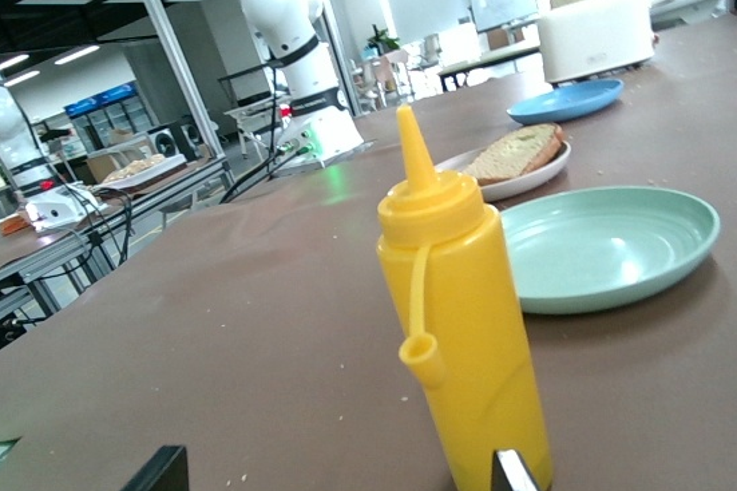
Prompt: If this photo were printed and then turned round through a half circle, which side would the plate at pixel (599, 249) be on, right or left? Return JSON.
Response: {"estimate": "left"}

Prompt: To put the plate at pixel (599, 249) dead centre, is aiming the camera a bit more to the right the correct fix? Return JSON.
Response: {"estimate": "yes"}

